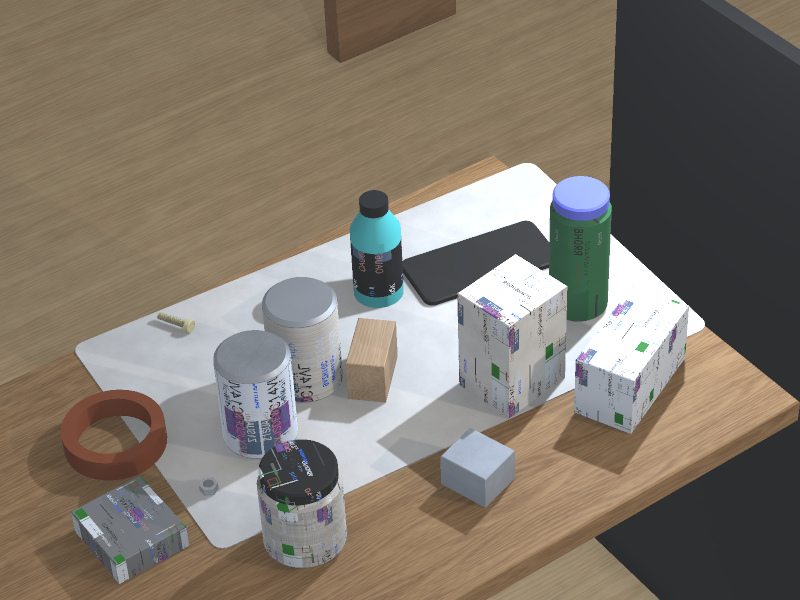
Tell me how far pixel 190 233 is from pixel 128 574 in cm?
166.9

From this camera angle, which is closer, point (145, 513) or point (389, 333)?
point (145, 513)

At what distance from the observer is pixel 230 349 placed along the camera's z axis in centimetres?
195.7

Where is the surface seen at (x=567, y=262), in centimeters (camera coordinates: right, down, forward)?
(17.0, -3.8, 207.5)

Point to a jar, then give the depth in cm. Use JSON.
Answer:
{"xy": [301, 503], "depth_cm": 183.3}

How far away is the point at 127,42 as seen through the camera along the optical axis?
12.965 ft

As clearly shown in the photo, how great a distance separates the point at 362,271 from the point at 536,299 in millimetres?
234

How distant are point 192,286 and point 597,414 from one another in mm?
1500

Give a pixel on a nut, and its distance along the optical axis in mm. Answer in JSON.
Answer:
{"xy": [208, 483], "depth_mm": 1974}

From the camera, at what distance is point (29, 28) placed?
157.47 inches

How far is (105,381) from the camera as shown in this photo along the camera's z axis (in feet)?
6.857

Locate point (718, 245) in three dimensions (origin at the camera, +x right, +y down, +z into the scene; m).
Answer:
(0.370, -0.063, 2.383)

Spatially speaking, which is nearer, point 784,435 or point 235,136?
point 784,435

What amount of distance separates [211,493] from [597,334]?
1.333ft

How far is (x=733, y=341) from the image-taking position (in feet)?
8.006

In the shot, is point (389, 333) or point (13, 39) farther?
point (13, 39)

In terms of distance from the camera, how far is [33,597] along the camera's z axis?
188.0 centimetres

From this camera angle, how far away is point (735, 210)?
2325mm

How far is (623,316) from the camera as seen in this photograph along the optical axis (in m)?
2.027
